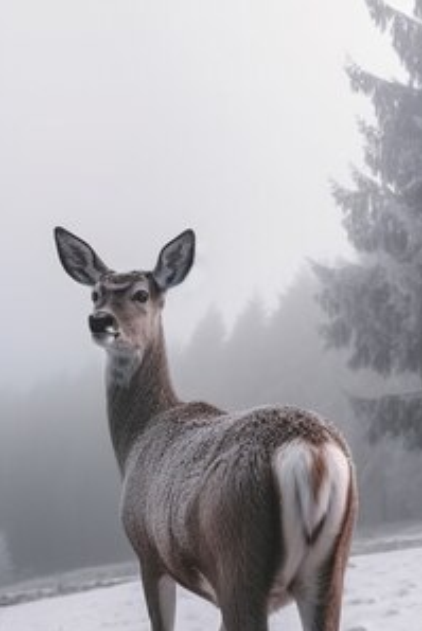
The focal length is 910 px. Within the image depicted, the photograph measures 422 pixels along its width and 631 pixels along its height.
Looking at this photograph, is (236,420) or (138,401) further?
(138,401)

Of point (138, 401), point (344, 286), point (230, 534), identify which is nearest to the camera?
point (230, 534)

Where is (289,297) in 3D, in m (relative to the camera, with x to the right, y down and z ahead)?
(5.50, -1.21, 64.37)

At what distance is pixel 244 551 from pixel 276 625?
27.3 ft

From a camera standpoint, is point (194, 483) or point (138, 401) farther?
point (138, 401)

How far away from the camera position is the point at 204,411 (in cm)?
487

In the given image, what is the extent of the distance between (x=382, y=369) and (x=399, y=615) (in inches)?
323

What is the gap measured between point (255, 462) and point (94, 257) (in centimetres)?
245

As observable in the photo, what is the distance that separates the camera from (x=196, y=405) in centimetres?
496

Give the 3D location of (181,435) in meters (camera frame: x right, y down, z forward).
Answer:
(-0.15, 0.60, 4.50)

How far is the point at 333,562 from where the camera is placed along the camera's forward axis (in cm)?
339

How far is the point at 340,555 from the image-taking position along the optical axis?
342 cm

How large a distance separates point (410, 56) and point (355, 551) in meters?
9.56

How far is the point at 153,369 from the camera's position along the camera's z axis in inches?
210

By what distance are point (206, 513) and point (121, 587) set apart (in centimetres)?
1237

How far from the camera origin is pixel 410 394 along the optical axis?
59.8 feet

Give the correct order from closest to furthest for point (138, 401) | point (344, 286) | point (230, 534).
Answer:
point (230, 534) → point (138, 401) → point (344, 286)

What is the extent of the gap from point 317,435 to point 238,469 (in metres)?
0.33

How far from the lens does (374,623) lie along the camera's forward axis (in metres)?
9.40

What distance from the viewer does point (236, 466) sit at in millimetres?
3465

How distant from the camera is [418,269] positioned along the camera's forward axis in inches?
646

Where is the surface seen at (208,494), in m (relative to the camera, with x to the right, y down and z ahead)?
(-0.01, 0.71, 3.59)
